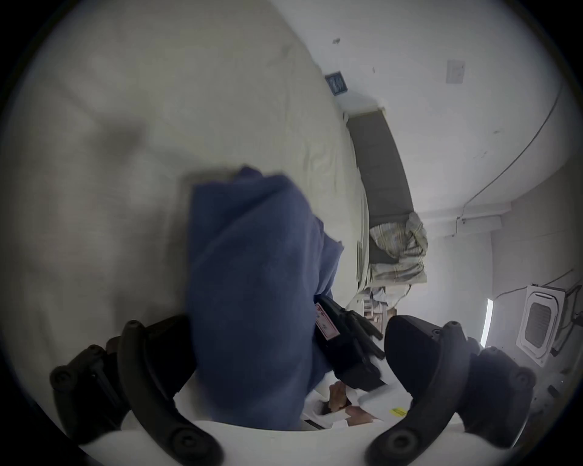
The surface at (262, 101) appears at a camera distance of 0.16 m.
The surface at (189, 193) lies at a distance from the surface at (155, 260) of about 0.04 m.
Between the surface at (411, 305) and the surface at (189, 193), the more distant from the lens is the surface at (411, 305).
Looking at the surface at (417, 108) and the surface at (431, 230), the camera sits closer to the surface at (417, 108).
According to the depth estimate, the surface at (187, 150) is 0.08 m from the camera.
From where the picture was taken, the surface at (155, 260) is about 0.07 m away.
